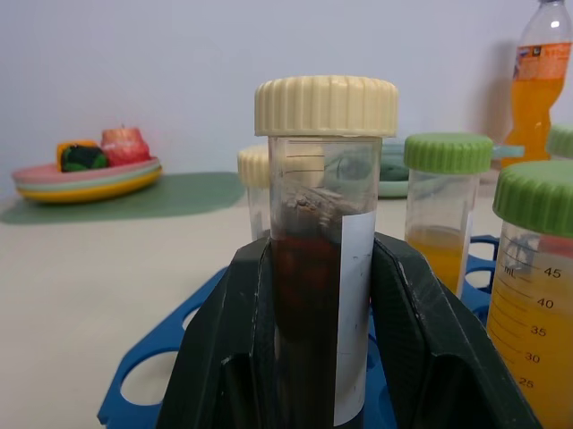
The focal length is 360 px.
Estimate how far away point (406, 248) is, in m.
0.082
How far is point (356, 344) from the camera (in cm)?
8.7
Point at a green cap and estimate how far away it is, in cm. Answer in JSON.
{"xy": [432, 152], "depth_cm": 13.9}
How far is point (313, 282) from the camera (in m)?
0.081
